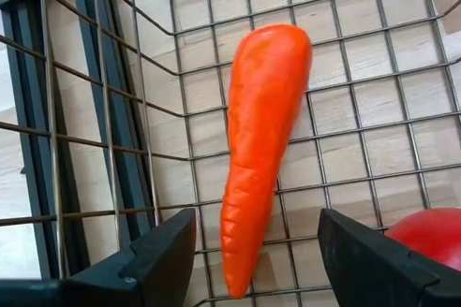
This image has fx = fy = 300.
Which arrow key, right or left, moves a cursor on this image from the carrot near (261,140) toward the red pepper near (458,248)?
=> right
Suppose wrapping paper unrolled sideways across the frame reached the red pepper near (458,248) first and the carrot near (261,140) second. Which edge, right or left, did it start at?
=> right
Suppose the red pepper near (458,248) were placed in the carrot near (261,140)'s spot. Would it appear larger in the camera image than it does now?
=> no
